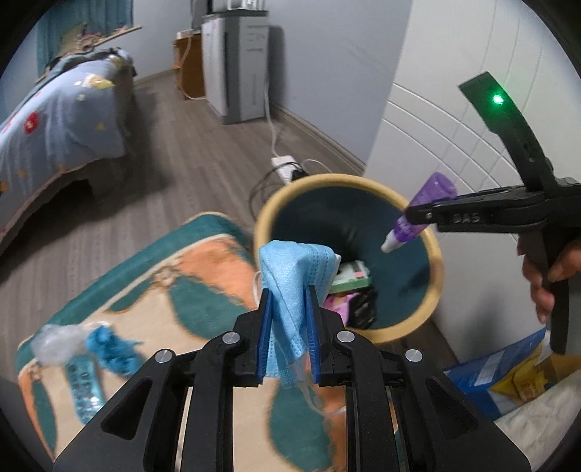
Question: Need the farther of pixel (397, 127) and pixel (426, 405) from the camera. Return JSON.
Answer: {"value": "pixel (397, 127)"}

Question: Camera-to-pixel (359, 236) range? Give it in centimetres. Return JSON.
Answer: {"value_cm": 42.7}

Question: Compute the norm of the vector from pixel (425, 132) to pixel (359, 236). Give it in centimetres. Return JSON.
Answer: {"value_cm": 25.1}

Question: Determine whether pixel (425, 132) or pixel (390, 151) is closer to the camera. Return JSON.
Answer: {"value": "pixel (425, 132)"}

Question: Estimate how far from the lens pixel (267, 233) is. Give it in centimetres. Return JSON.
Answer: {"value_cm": 26.6}

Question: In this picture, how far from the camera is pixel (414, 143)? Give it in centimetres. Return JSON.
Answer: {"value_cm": 37.2}

